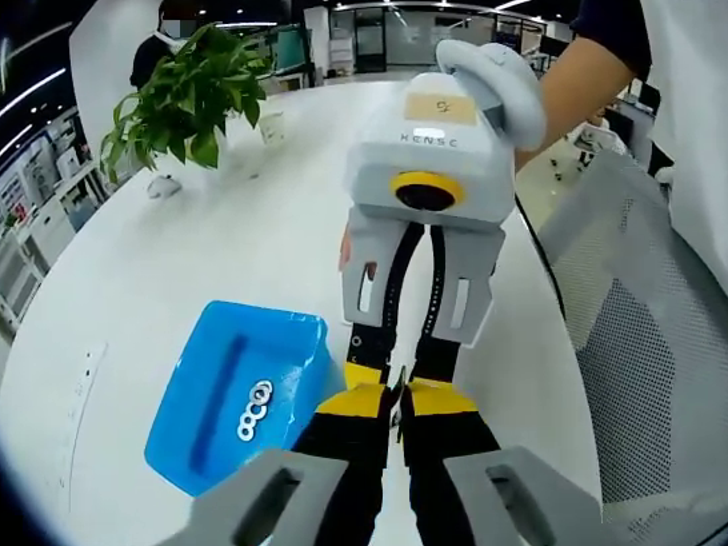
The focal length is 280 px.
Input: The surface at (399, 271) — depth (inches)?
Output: approximately 6.1 in
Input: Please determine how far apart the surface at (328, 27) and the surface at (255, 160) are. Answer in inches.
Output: approximately 256.4 in
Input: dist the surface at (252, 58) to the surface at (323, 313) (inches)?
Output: approximately 20.9 in
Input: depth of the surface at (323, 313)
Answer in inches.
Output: approximately 11.3 in
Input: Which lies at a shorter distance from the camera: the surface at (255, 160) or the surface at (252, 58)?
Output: the surface at (252, 58)
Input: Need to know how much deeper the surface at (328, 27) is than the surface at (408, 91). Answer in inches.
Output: approximately 173.0 in
